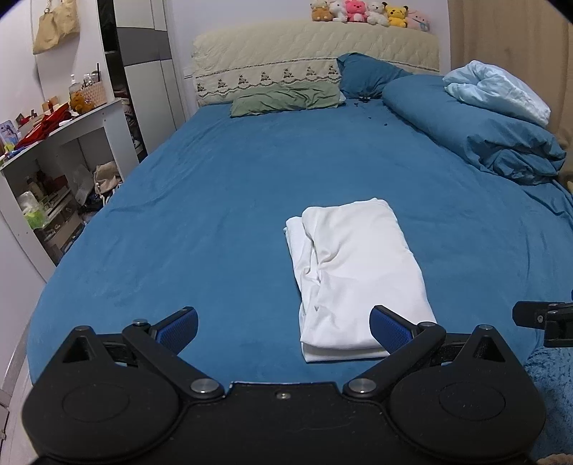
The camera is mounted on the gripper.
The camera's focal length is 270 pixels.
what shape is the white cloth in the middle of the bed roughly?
it's roughly a rectangle, with uneven, rumpled edges.
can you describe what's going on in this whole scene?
a black two-part gripper is in front of a big bed with a blue sheet, and a white piece of cloth is lying partly folded in the middle. there are pillows and a bunched-up blue cover toward the back, with a row of soft toys along the top of the padded headboard. off to the left there's a cluttered white desk or shelf next to a tall cabinet.
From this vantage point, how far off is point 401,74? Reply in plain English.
Around 131.9 cm.
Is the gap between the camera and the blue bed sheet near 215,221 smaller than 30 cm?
no
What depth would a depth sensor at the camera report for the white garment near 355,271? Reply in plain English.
Roughly 39.3 cm from the viewpoint.
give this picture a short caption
folding laundry on a bed
